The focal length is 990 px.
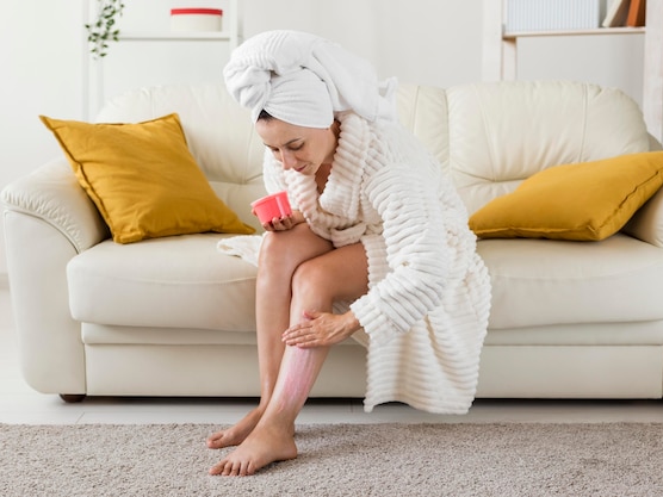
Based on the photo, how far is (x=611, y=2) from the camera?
144 inches

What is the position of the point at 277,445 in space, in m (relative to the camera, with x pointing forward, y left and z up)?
(1.99, 0.11, -0.39)

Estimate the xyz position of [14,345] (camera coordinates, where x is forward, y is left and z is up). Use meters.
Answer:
(3.19, 1.02, -0.31)

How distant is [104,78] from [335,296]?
7.73 ft

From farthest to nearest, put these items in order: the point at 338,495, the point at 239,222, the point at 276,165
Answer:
1. the point at 239,222
2. the point at 276,165
3. the point at 338,495

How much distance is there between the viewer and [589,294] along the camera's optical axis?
2.32m

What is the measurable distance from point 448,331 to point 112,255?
810 millimetres

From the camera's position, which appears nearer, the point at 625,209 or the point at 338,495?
the point at 338,495

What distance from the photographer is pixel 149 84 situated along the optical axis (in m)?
4.14

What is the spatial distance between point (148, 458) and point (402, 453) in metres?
0.52

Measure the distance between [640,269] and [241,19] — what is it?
209cm

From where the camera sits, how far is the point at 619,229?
8.44 ft

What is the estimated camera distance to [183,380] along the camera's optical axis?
241 centimetres

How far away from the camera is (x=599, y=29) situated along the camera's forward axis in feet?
11.9

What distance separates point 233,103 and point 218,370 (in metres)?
0.93

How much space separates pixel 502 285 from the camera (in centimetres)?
230

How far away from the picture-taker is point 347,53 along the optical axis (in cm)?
202

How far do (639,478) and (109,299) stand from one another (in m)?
1.22

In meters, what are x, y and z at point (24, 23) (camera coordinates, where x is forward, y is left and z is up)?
(4.10, 1.27, 0.93)

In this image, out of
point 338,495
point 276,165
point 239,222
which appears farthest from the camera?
point 239,222

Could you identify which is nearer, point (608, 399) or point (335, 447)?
point (335, 447)

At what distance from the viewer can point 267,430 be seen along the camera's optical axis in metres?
2.02

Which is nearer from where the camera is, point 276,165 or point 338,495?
point 338,495
